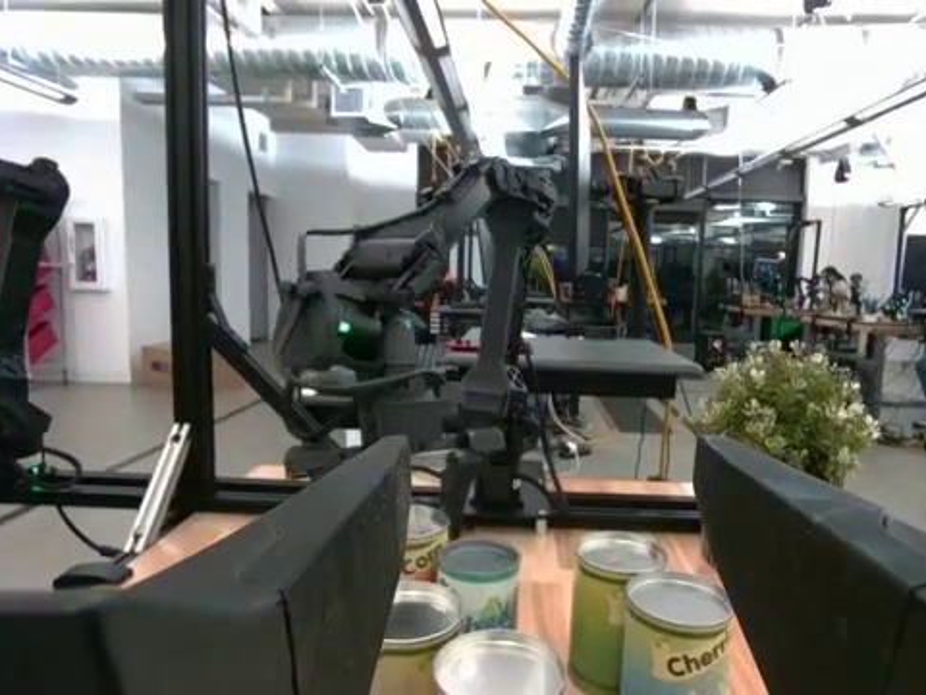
What's the tool-frame vertical offset between the gripper's line and the multicoloured can near (423, 624) (centimeters)? down 21.6
State whether the multicoloured can near (423, 624) appears left or right of the gripper. left
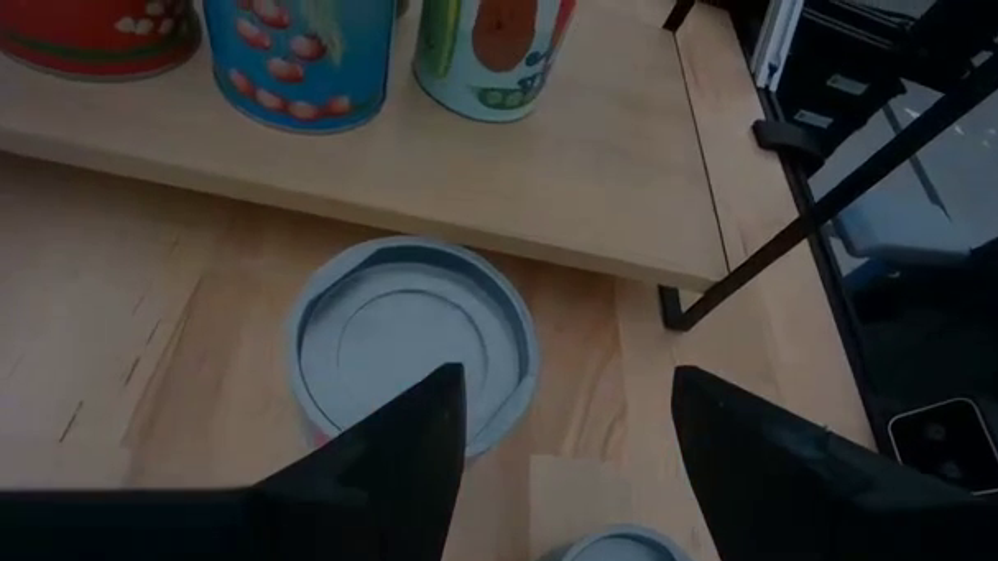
What's the tool-frame vertical offset between the gripper's line and the multicoloured can near (78, 38) (centimeters)? up 7.8
State whether the multicoloured can near (78, 38) appears left or right of the gripper. left
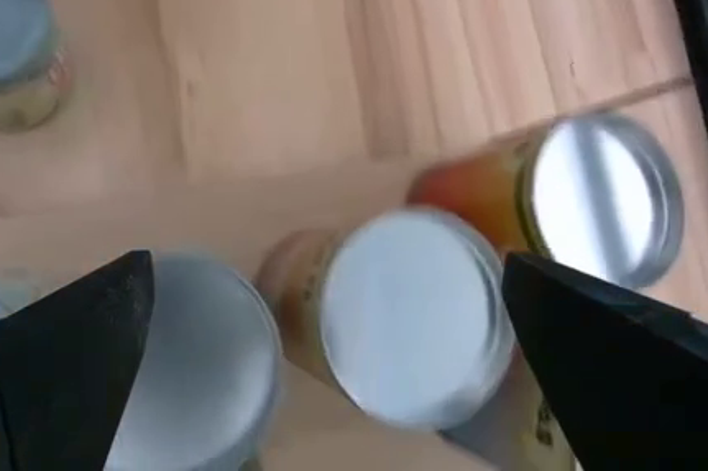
State whether the multicoloured can near (565, 194) appears left or right of the gripper. right
